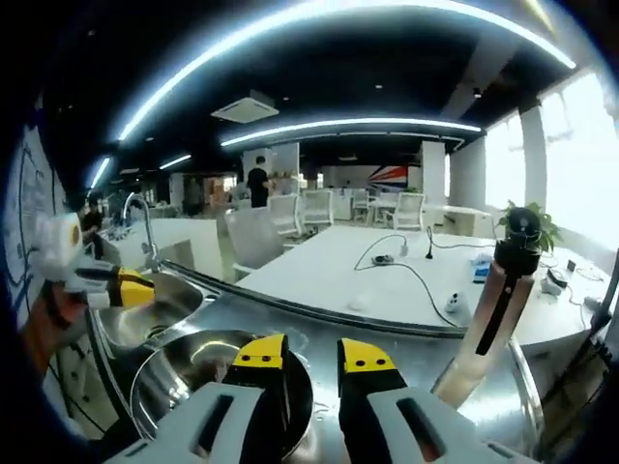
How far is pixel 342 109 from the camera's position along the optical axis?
340.5 cm

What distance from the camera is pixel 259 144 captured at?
4467 millimetres

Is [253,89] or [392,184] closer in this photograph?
[253,89]

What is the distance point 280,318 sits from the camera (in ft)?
1.32

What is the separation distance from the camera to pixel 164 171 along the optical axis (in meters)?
4.34

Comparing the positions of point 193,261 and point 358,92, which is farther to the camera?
point 358,92

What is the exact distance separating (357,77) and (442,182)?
11.983ft

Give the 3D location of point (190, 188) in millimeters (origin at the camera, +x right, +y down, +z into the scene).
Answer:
(-3426, -1366, 4551)

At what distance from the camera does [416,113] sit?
3.29m

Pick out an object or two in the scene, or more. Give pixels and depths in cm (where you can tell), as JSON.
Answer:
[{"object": "sink", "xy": [160, 309], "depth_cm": 56.4}, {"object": "pink bottle", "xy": [488, 309], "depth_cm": 18.3}, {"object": "faucet", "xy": [148, 228], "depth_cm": 57.7}, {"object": "bowl", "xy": [206, 378]}]

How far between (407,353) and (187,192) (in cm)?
580.4

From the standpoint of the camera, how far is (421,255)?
87.6 centimetres

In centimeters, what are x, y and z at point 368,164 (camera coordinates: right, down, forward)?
(126.0, -188.3, 483.7)

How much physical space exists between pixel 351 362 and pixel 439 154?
19.433ft

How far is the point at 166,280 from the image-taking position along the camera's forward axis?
59.2 centimetres

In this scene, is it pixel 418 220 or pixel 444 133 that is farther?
pixel 444 133

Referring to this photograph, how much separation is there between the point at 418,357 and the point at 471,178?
5356 millimetres

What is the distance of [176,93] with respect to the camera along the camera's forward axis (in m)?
1.95
